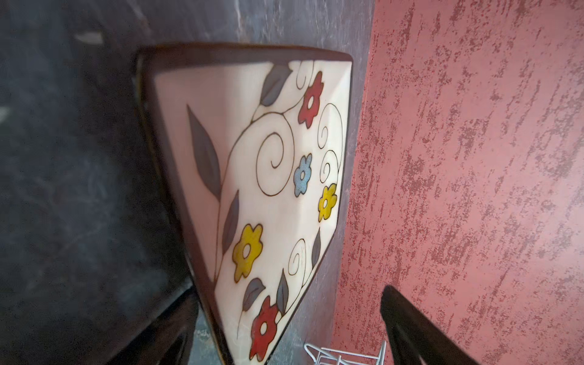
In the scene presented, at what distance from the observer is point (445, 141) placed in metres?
0.342

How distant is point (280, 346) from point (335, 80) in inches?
11.19

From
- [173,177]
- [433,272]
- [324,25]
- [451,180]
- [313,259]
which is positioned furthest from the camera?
[433,272]

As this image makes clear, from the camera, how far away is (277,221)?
0.517 ft

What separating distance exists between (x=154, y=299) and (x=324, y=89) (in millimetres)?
173

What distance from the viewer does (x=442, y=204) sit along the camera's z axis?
37.2cm

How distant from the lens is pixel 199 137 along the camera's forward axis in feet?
0.257

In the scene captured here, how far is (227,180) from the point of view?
100mm

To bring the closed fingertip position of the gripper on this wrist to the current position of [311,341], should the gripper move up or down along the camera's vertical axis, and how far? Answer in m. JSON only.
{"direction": "down", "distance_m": 0.232}

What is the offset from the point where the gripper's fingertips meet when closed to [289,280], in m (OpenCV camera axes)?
(0.001, 0.039, 0.105)

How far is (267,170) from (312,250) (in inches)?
5.59

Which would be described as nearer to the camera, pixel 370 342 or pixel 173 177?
pixel 173 177

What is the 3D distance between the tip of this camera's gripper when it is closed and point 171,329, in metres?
0.046

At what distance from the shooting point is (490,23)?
0.277 m

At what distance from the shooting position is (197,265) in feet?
0.283

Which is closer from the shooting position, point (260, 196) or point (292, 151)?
point (260, 196)

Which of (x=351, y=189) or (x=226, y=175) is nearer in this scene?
(x=226, y=175)

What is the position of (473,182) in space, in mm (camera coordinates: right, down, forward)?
(303, 1, 338)

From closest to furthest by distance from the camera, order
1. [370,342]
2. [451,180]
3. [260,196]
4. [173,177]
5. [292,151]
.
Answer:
1. [173,177]
2. [260,196]
3. [292,151]
4. [451,180]
5. [370,342]

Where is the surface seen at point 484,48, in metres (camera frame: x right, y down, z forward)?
(0.272, -0.174, 0.287)

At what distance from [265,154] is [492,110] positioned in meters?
0.367

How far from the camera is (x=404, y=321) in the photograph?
0.247 feet

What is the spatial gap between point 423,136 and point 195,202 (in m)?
0.393

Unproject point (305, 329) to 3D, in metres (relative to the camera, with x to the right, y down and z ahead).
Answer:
(0.025, 0.223, 0.331)

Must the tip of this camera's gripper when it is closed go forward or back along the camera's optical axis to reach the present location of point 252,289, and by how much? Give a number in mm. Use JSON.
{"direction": "forward", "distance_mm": 50}

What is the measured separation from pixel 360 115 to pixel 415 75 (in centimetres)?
10.0

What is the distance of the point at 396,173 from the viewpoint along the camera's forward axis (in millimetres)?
397
